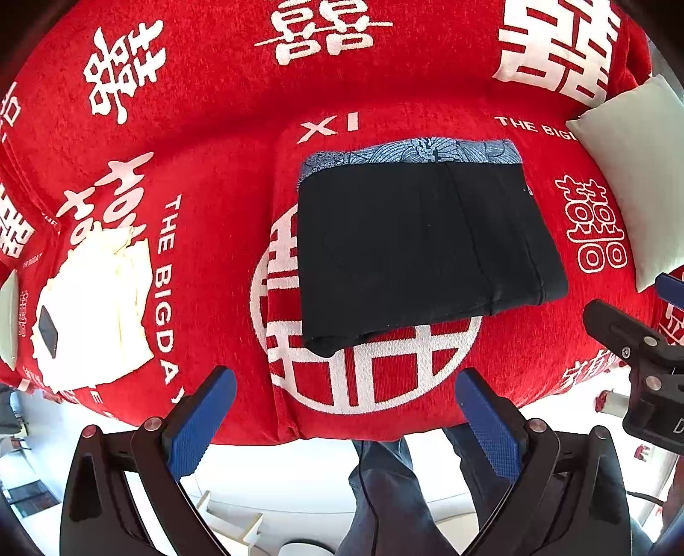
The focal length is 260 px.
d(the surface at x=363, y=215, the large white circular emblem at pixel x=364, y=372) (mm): 168
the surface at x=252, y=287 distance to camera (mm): 328
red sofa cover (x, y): x=222, y=141
